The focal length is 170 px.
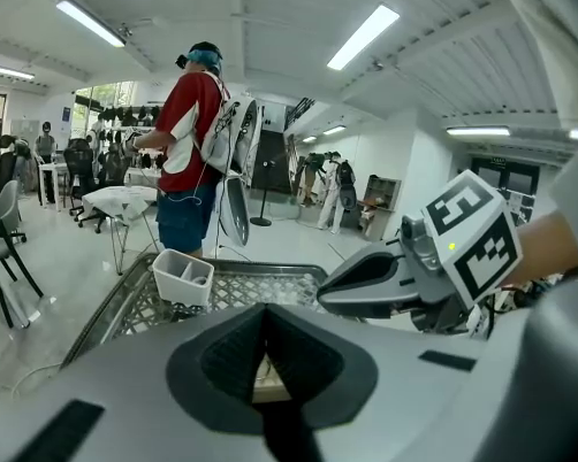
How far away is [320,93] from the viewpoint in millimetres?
2821

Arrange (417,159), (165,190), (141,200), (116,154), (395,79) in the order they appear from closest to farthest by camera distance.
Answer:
(165,190) → (141,200) → (116,154) → (395,79) → (417,159)

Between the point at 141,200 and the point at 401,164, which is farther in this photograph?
the point at 401,164

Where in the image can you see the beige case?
(267, 378)

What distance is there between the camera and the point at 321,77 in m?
2.46

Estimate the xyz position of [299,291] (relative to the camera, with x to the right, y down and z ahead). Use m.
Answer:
(0.035, 0.181, 0.514)

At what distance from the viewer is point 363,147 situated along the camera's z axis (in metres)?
4.04

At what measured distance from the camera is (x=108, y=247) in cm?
121.6

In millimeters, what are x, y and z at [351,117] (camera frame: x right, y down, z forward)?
(1729, -2904, 3953)

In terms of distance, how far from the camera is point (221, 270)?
0.50 m

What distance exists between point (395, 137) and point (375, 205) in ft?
4.89

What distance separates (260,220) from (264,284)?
2595 mm

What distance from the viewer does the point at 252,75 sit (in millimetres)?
2433

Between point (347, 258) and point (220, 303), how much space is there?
2.26 m

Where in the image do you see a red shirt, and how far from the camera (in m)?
(191, 141), 0.669 m

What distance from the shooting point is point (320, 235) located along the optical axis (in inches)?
122.23

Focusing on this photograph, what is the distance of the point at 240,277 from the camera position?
49.9 centimetres

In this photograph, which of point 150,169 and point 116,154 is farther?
point 150,169

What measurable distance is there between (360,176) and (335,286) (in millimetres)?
4518
